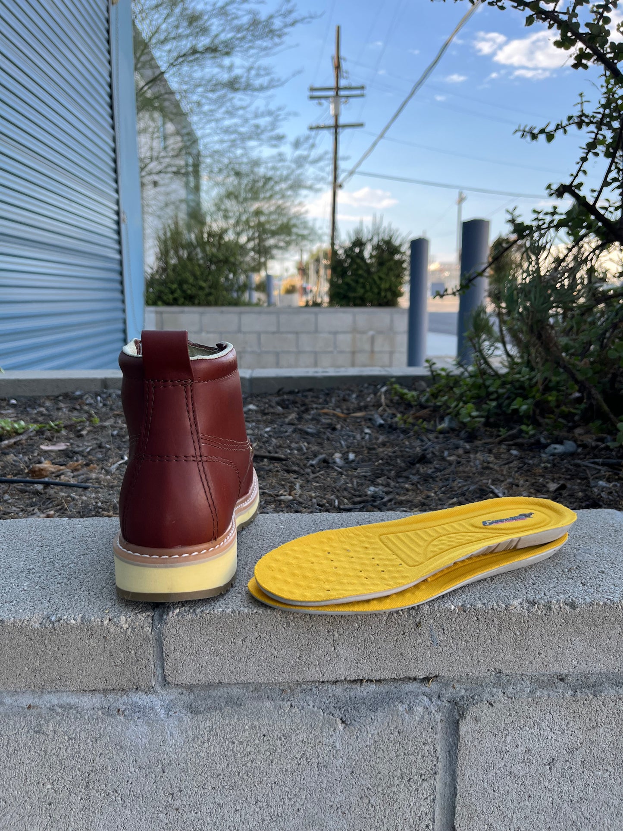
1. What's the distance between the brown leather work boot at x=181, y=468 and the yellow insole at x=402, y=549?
17.2 centimeters
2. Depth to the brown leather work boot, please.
47.0 centimeters
